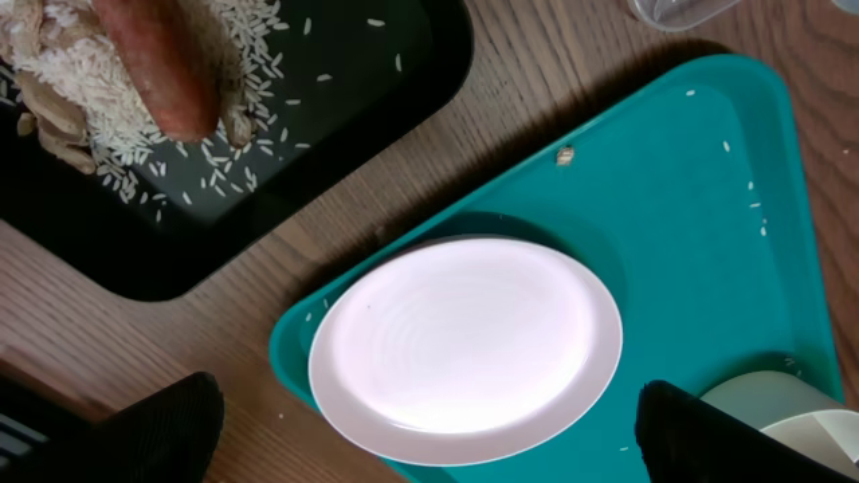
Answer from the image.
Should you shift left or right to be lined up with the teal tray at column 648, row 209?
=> right
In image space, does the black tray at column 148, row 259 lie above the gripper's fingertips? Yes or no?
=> yes
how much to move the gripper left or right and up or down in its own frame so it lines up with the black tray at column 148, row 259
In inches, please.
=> left by 5.3 inches; down by 1.0 inches
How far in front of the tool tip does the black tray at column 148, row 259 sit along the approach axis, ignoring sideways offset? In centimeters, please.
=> roughly 11.0 centimeters
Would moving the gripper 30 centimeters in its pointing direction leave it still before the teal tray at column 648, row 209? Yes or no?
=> no
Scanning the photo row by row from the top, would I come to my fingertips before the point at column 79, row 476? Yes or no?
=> yes
